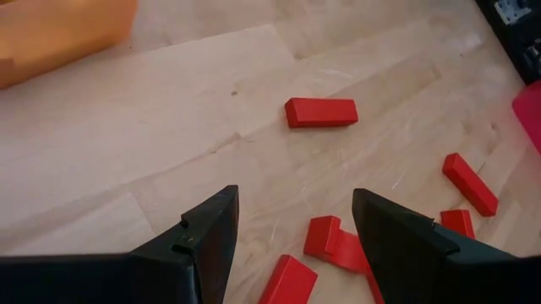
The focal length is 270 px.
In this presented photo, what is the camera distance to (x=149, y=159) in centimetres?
19.4

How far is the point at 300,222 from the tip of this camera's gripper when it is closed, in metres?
0.13

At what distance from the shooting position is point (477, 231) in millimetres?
346

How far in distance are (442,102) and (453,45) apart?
147 millimetres

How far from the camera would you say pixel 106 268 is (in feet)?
0.11

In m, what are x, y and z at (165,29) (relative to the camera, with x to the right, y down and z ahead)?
(-0.090, -0.105, 0.228)

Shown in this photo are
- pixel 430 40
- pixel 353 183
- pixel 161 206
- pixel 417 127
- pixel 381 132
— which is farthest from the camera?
pixel 430 40

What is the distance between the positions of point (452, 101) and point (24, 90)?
49.2 cm

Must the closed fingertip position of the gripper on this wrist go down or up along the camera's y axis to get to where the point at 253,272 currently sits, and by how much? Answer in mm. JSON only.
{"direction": "down", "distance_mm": 69}

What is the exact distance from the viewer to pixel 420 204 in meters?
0.31

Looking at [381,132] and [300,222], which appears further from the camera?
[381,132]

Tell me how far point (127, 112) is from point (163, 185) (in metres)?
0.06

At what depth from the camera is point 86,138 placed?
181 millimetres

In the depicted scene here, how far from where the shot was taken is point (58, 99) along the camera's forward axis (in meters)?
0.18

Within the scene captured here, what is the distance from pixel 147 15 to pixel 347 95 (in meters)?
0.21

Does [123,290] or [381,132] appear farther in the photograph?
[381,132]

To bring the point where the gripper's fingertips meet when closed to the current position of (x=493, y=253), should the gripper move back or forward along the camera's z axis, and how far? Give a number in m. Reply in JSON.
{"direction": "back", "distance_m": 0.050}

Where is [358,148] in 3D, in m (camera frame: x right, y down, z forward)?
(0.091, -0.007, 0.291)

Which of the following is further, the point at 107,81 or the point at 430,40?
the point at 430,40

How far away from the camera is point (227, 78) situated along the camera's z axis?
242 millimetres

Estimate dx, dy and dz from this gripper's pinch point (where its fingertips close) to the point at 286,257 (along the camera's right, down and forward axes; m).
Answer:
(0.000, 0.060, 0.101)

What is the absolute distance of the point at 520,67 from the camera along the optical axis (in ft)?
1.86

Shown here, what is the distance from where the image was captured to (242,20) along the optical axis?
10.54 inches

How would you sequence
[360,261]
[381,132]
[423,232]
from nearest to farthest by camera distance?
[423,232] < [360,261] < [381,132]

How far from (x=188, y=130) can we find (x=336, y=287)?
180 millimetres

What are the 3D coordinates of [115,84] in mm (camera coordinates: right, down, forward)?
(-114, -51, 198)

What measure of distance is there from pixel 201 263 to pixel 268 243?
6.31 inches
